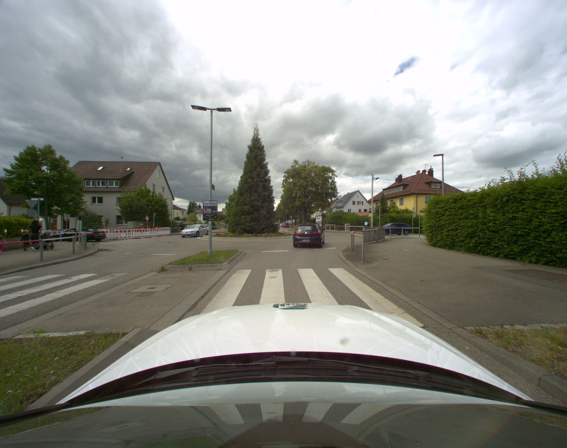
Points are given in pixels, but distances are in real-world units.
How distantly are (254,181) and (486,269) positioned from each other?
797 inches

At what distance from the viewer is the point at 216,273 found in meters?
6.48

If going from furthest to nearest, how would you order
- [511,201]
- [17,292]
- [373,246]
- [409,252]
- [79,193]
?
1. [79,193]
2. [373,246]
3. [409,252]
4. [511,201]
5. [17,292]

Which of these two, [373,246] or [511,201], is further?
[373,246]

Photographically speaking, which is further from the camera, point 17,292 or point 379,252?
point 379,252

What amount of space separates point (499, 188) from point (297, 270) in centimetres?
776

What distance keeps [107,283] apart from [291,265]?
5325 mm

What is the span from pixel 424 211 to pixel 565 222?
6388mm

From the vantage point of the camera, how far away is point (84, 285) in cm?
553

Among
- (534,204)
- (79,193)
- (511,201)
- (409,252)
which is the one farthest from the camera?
(79,193)

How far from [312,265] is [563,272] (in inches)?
257

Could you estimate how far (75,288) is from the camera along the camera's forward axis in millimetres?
5250

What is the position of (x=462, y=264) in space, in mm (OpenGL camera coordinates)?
(5502, -1306, -6676)

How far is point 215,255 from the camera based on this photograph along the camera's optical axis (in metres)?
8.72

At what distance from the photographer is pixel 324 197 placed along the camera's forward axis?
47.9 meters

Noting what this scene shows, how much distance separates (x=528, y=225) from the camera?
256 inches

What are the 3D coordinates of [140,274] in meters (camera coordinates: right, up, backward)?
(-4.53, -1.57, -6.57)

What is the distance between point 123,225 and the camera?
111ft

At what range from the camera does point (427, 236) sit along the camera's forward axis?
11866 mm

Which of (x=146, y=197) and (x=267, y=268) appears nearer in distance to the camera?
(x=267, y=268)

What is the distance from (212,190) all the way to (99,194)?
120 ft

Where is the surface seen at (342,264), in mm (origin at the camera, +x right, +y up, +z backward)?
(1948, -1462, -7516)

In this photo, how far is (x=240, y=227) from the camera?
22.0 metres
